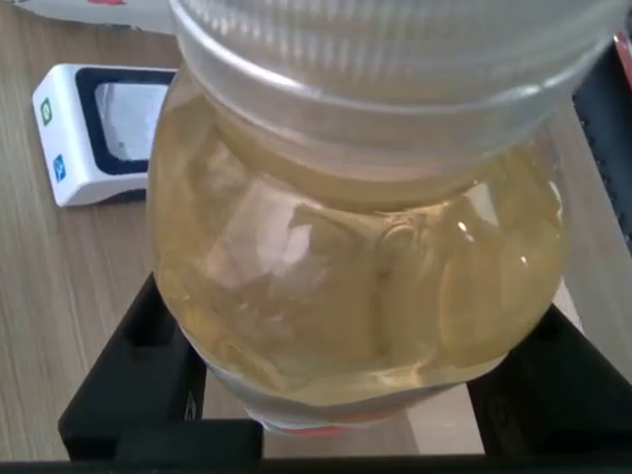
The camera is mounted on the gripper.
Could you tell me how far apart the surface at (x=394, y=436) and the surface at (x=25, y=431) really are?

roughly 37.8cm

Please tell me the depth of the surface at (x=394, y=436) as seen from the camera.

About 50.0cm.

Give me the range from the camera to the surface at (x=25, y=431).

About 26.3cm.

